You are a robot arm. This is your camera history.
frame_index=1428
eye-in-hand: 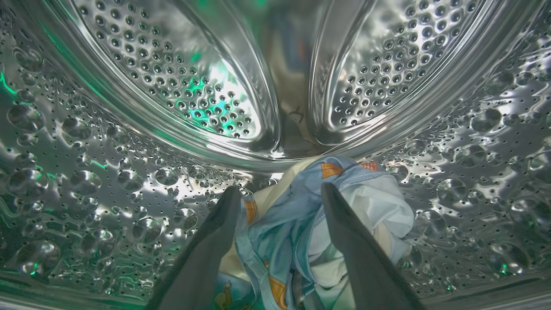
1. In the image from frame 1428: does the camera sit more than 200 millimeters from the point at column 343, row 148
yes
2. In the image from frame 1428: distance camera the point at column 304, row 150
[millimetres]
roughly 291 millimeters
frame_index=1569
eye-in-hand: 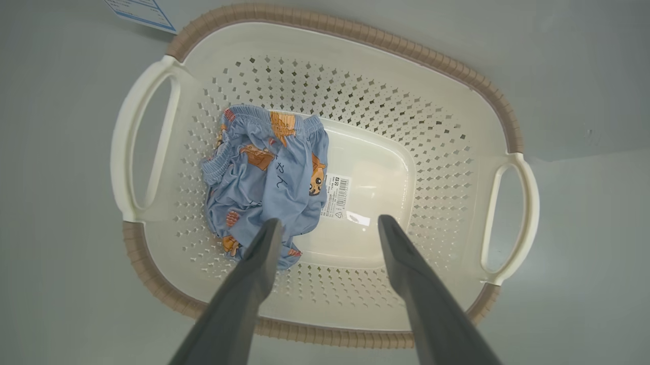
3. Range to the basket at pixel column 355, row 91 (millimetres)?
roughly 258 millimeters
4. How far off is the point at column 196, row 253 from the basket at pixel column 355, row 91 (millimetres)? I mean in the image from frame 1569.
roughly 219 millimeters
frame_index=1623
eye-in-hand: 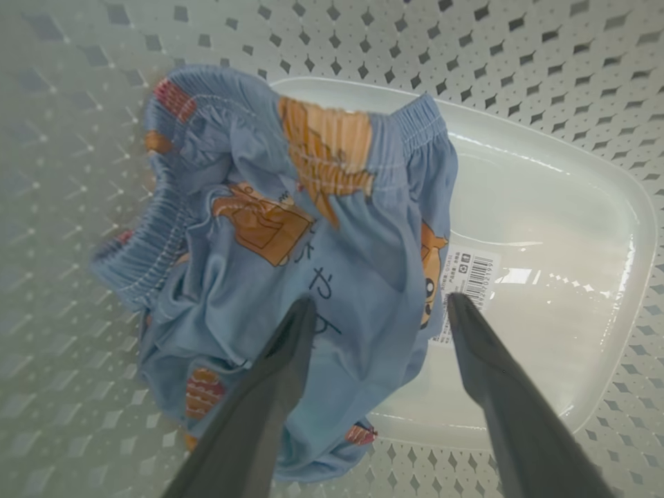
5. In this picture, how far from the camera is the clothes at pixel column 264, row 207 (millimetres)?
roughly 144 millimeters
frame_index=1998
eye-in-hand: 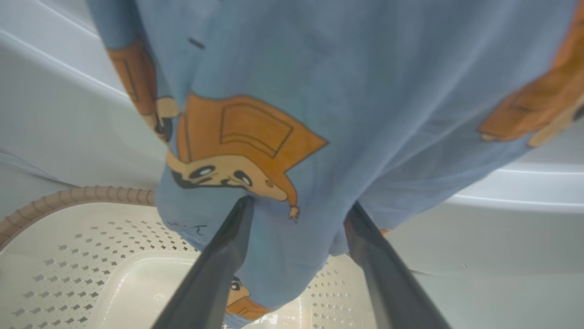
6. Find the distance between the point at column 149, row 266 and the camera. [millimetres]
roughly 240 millimeters
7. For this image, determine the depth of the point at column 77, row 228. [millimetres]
roughly 179 millimeters
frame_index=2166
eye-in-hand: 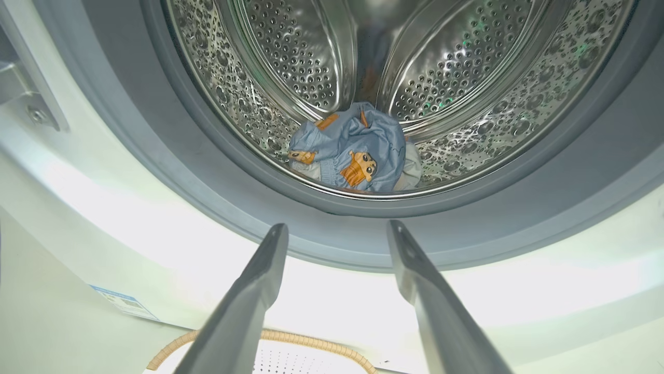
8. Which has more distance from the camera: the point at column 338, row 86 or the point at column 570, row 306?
the point at column 338, row 86
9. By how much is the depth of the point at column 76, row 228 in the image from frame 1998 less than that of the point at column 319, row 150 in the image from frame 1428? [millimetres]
111 millimeters
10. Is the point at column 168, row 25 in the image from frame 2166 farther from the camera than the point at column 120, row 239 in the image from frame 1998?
no
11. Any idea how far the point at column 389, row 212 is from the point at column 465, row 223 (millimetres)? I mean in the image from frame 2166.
roughly 70 millimeters
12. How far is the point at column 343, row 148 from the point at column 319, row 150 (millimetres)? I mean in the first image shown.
roughly 32 millimeters
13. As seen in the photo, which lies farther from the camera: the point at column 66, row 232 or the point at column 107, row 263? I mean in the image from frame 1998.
the point at column 107, row 263
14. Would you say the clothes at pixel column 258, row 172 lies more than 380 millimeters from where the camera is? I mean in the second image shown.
no
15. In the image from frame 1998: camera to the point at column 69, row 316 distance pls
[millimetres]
roughly 193 millimeters
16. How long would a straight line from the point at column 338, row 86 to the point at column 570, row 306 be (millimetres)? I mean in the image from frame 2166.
roughly 428 millimeters
